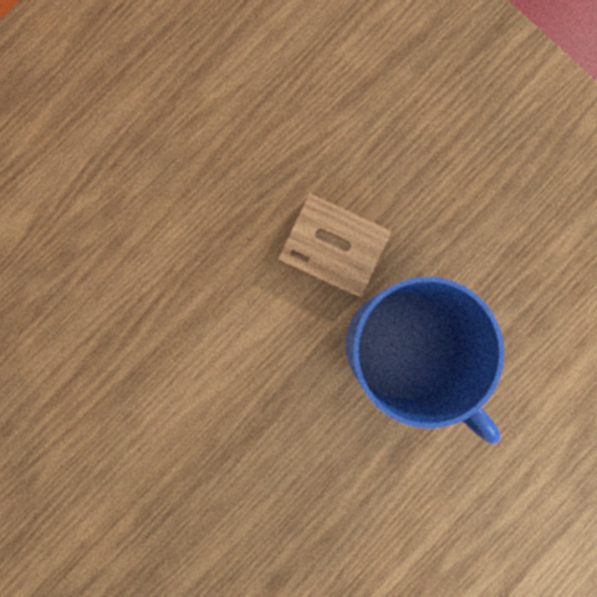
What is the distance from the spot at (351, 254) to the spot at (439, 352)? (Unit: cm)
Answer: 10.6 centimeters.
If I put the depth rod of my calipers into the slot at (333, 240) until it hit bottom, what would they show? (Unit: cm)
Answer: 0.5 centimeters.
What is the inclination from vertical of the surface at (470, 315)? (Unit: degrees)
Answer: 0°.
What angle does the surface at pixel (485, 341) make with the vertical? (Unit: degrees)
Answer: 0°.
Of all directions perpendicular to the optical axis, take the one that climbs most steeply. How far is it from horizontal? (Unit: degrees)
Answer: 4°.
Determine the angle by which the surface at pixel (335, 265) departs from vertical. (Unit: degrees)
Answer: 90°.
